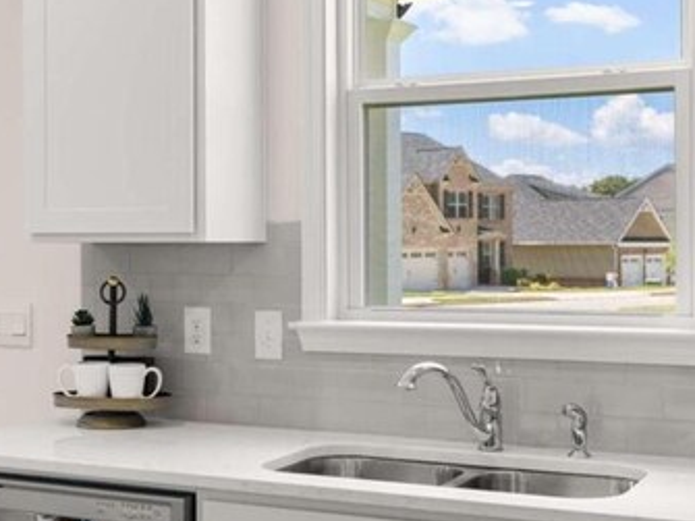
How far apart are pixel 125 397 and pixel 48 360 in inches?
19.3

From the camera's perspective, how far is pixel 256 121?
10.2 feet

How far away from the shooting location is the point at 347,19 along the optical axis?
3.13m

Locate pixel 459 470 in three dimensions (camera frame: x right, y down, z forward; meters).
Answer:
(0.24, 0.46, 2.79)

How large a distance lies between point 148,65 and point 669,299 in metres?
1.30

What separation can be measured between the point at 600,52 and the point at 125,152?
112 centimetres

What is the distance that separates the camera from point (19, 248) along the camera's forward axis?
11.3 feet

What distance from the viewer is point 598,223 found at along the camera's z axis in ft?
9.66

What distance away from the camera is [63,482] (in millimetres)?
2658

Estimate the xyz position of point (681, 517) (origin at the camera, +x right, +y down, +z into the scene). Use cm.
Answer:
(56, 43, 217)

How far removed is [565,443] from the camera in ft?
9.38

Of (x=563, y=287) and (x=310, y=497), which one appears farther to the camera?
(x=563, y=287)

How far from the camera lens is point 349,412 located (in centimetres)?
306

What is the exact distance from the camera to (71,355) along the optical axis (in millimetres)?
3397

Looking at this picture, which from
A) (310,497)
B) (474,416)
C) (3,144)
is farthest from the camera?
(3,144)

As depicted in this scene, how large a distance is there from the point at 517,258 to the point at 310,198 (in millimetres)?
516

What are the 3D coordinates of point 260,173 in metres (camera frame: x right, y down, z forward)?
(-0.22, -0.22, 3.12)

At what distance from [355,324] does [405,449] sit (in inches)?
13.4

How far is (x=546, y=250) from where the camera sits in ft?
9.84

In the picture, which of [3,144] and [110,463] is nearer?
[110,463]

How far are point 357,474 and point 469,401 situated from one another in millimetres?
306

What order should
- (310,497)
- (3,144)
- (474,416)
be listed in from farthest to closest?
(3,144) > (474,416) > (310,497)

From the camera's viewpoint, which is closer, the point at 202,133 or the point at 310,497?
the point at 310,497
